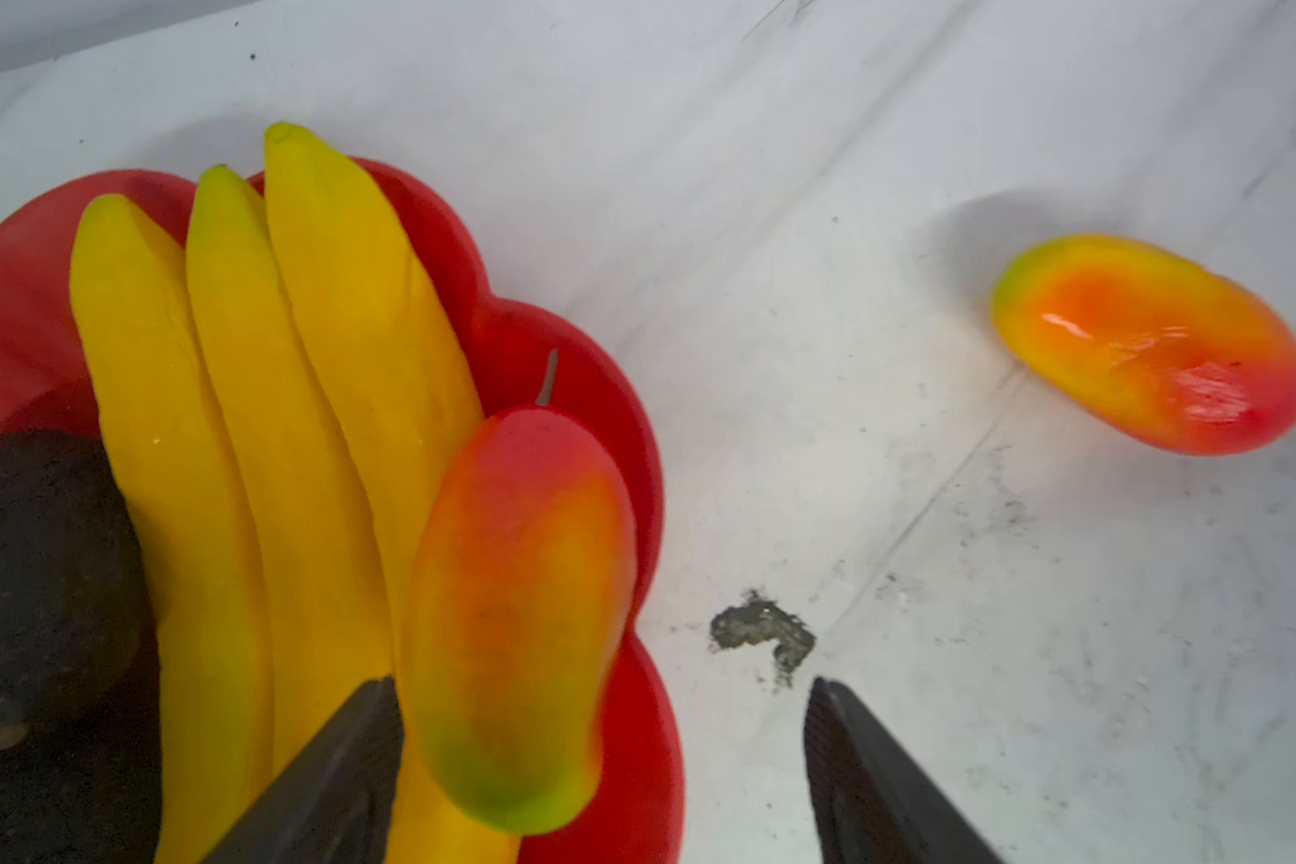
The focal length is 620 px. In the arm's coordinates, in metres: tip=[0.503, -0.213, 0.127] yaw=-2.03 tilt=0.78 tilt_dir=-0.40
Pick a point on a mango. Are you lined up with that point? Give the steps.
Mango: at (1172, 354)
Spot straight below the gripper: (615, 691)
Gap right in the picture ≈ 0.151 m
Gap up in the picture ≈ 0.072 m
Picture right, in the arm's axes = (cos(yaw), sin(yaw)) = (cos(-2.03), sin(-2.03)) = (-0.443, -0.896)
Picture up, in the arm's axes = (-sin(yaw), cos(yaw)) = (0.896, -0.443)
Move = gap right × picture right + gap up × picture up = 0.151 × (-0.443, -0.896) + 0.072 × (0.896, -0.443) = (-0.002, -0.167) m
Goal = tip + move = (0.503, -0.213) + (-0.002, -0.167) = (0.501, -0.380) m
Distance to move = √((-0.002)² + (-0.167)²) = 0.167 m
Lined up (within 0.02 m)? 0.167 ≥ 0.02, so no
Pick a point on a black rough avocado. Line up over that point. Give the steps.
Black rough avocado: at (26, 611)
Spot straight below the gripper: (615, 691)
Gap right in the picture ≈ -0.138 m
Gap up in the picture ≈ 0.014 m
Picture right, in the arm's axes = (cos(yaw), sin(yaw)) = (cos(-2.03), sin(-2.03)) = (-0.443, -0.896)
Picture up, in the arm's axes = (-sin(yaw), cos(yaw)) = (0.896, -0.443)
Move = gap right × picture right + gap up × picture up = -0.138 × (-0.443, -0.896) + 0.014 × (0.896, -0.443) = (0.074, 0.117) m
Goal = tip + move = (0.503, -0.213) + (0.074, 0.117) = (0.577, -0.096) m
Distance to move = √(0.074² + 0.117²) = 0.138 m
Lined up already (within 0.02 m)? 0.138 ≥ 0.02, so no
